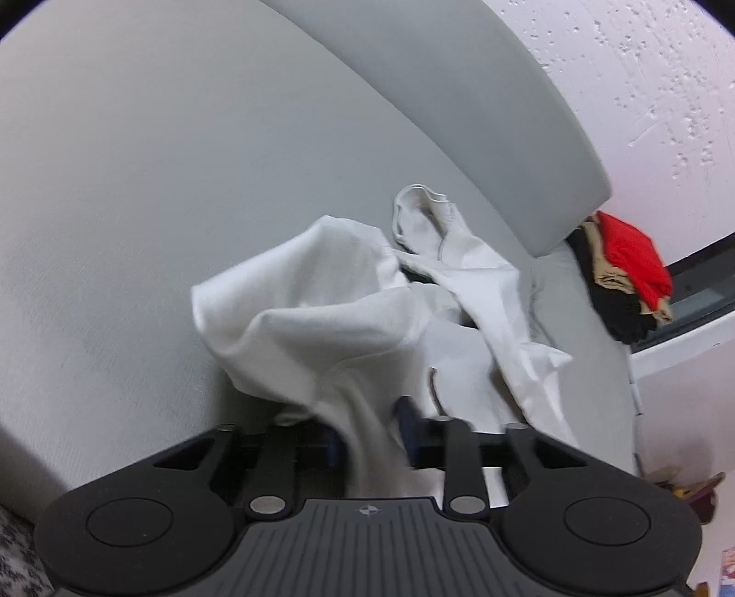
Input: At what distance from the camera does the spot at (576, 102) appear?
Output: About 52.6cm.
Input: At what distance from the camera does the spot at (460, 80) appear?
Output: About 45.6cm.
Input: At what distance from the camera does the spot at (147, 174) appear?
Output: About 14.8cm.
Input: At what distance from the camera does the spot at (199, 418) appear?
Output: About 13.2cm.
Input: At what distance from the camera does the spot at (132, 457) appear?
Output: About 10.5cm.
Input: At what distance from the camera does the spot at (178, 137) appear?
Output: About 16.9cm.
